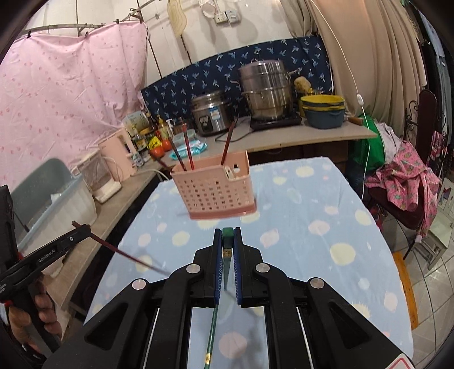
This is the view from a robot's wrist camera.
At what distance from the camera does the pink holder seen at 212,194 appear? I'd estimate 42.2 centimeters.
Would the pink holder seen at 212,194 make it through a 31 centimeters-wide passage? yes
